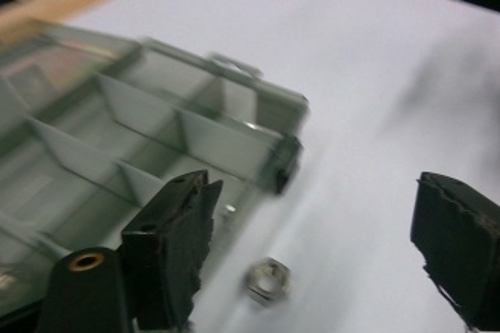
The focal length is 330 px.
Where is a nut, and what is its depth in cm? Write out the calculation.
Location: (268, 277)
Edges: (248, 291), (289, 270)
Span in the image = sqrt((289 - 248)^2 + (291 - 270)^2) = 46 px
Real span: about 2.3 cm
Depth = focal length * real span / span in the image = 330 * 2.3 / 46 = 16.5 cm
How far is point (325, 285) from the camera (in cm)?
18.2
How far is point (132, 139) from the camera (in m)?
0.23
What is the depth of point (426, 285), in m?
0.19
